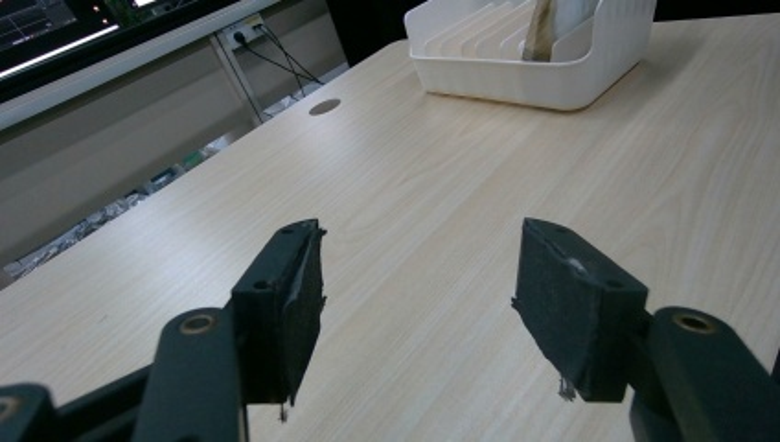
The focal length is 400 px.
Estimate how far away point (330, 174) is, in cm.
41.7
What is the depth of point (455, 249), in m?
0.278
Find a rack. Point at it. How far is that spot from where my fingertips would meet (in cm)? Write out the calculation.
Where the fingertips would meet: pixel (424, 247), depth ≈ 11.4 cm
Rack: pixel (516, 65), depth ≈ 36.9 cm
Forward = object depth − fingertip depth = 36.9 − 11.4 = 25.5 cm
Right of the fingertips ≈ 10.7 cm
Down from the fingertips ≈ -15.2 cm
Total distance = √(forward² + right² + down²) = √(25.5² + 10.7² + (-15.2)²) = 31.6 cm
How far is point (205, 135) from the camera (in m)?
1.465
